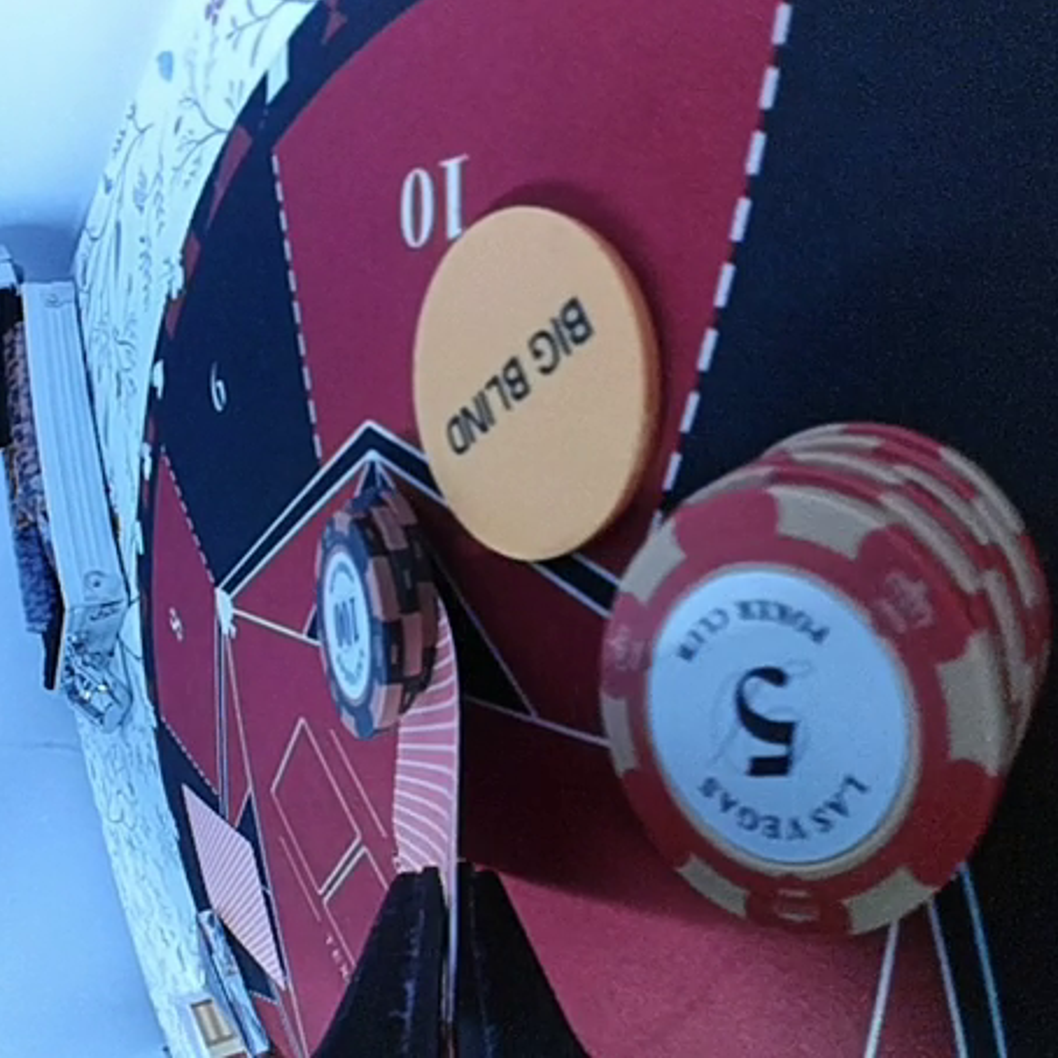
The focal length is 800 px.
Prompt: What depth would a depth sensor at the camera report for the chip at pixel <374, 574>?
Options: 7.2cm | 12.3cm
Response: 12.3cm

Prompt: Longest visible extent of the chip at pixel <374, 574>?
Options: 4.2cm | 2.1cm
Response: 4.2cm

